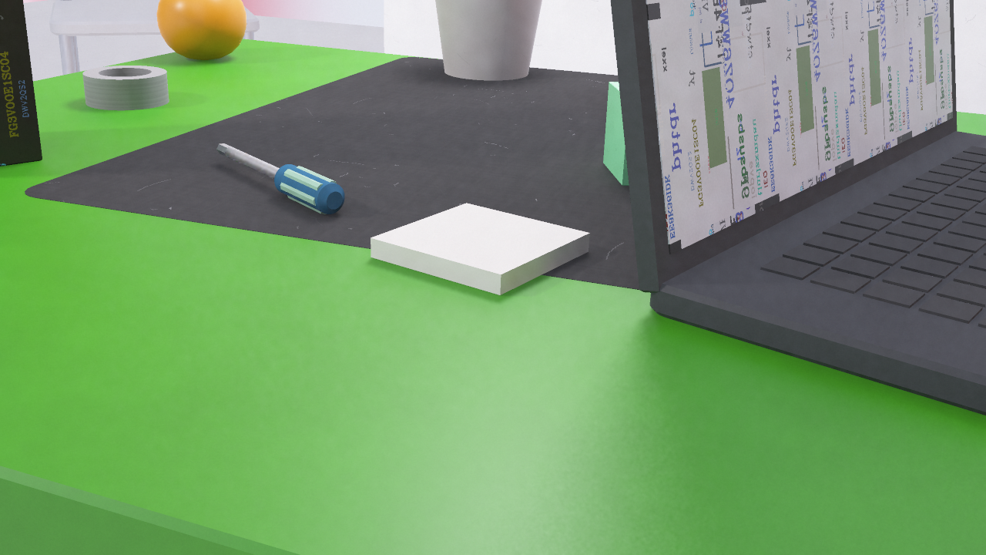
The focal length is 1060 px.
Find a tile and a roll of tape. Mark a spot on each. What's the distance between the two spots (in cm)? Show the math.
Tile: pixel (481, 247), depth ~ 41.0 cm
Roll of tape: pixel (125, 90), depth ~ 65.0 cm
Difference across the image ~ 24.3 cm
Depth difference = 65.0 - 41.0 = 24.0 cm
Straight-line distance = sqrt(difference across the image**2 + depth difference**2) = sqrt(24.3**2 + 24.0**2) = 34.2 cm
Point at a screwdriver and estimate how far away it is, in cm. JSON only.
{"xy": [294, 182], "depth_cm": 47.7}
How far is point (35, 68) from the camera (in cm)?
419.6
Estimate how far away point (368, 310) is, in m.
0.370
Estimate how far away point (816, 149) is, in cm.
46.5
